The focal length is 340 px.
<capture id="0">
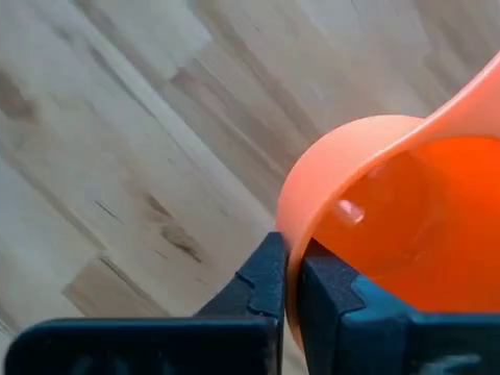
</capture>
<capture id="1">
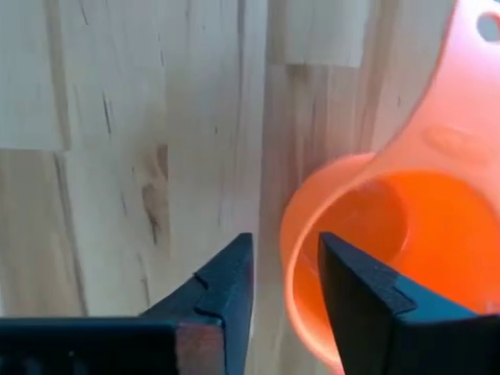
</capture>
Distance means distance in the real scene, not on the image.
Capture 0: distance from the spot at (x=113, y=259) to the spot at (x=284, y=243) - 150 millimetres
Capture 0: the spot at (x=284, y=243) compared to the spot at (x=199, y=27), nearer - the spot at (x=284, y=243)
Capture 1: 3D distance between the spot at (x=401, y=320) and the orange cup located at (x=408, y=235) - 125 millimetres
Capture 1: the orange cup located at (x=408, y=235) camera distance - 170 millimetres
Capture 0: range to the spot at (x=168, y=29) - 187 millimetres
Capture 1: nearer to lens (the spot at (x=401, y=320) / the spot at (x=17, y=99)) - the spot at (x=401, y=320)
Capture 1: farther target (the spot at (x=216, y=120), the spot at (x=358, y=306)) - the spot at (x=216, y=120)
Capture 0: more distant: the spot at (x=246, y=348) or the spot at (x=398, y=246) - the spot at (x=398, y=246)
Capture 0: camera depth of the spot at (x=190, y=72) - 189 millimetres
